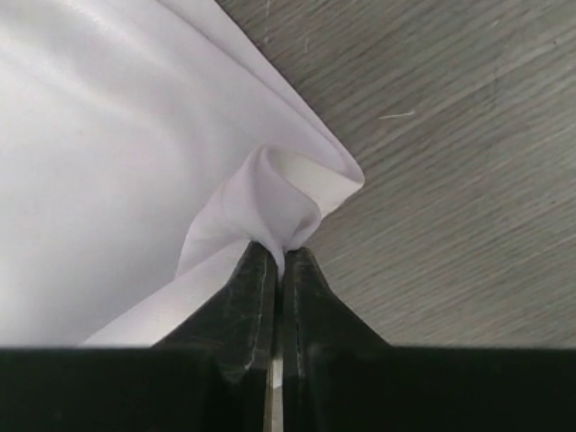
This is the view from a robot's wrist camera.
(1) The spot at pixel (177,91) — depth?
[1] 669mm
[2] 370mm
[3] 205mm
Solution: [3]
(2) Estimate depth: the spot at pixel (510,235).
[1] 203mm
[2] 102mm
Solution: [1]
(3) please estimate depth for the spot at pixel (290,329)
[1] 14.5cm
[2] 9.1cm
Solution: [2]
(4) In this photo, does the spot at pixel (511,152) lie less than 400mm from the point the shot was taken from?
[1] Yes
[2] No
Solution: [1]
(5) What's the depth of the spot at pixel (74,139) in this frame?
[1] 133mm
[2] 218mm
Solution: [2]
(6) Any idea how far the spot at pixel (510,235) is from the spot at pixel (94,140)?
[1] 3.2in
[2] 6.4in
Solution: [2]
